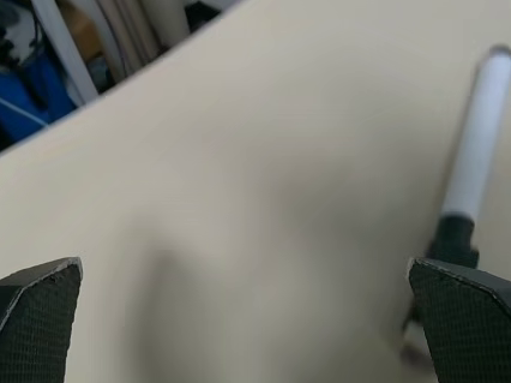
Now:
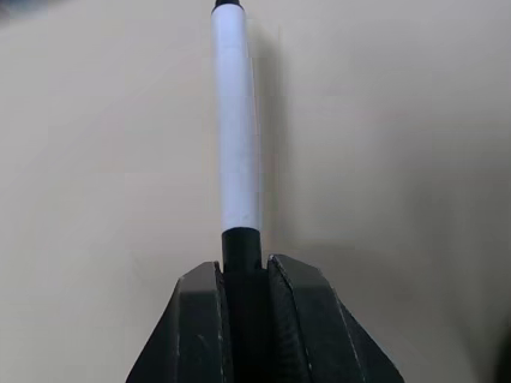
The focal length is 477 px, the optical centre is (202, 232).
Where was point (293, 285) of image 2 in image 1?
on the gripper
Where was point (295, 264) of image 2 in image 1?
on the gripper
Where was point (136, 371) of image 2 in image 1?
on the gripper
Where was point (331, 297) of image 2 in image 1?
on the gripper
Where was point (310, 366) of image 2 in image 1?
on the gripper
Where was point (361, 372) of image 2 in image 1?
on the gripper
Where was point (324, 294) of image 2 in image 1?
on the gripper
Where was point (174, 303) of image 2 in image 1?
on the gripper
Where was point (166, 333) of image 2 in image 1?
on the gripper
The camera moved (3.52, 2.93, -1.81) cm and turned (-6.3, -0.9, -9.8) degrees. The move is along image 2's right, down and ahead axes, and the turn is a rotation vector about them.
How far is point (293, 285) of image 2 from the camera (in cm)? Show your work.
In image 1: it moves with the camera, so can't triangulate
Depth by eye: about 7.8 cm
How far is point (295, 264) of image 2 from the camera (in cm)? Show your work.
In image 1: it moves with the camera, so can't triangulate
Depth by eye: about 8.6 cm
